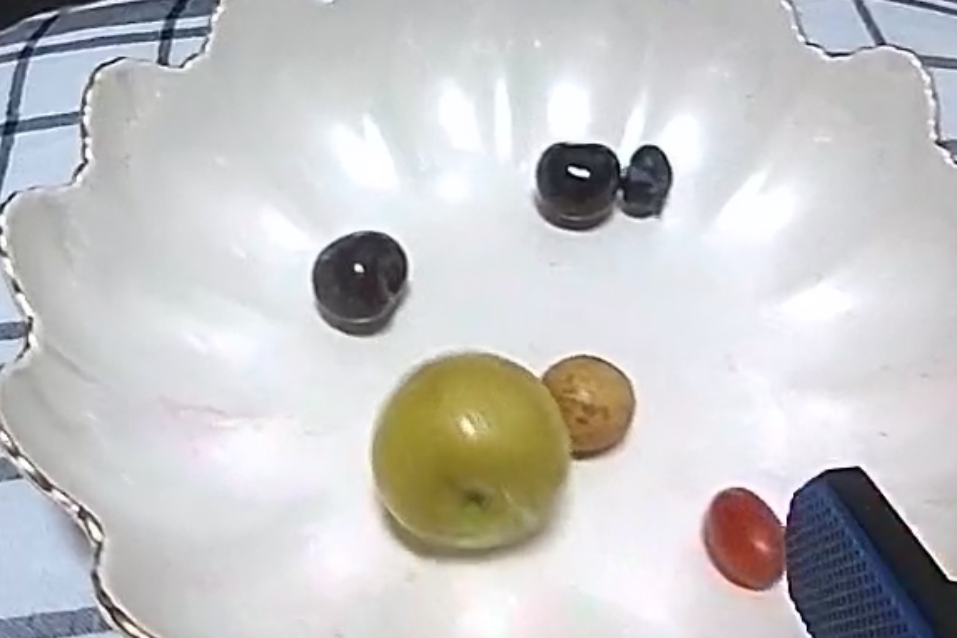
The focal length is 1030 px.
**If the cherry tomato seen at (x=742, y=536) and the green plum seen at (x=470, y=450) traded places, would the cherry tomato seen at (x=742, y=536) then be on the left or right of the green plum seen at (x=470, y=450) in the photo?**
left

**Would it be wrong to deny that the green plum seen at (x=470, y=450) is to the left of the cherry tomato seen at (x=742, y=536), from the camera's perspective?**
yes

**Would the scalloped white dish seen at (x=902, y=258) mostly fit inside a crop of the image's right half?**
yes

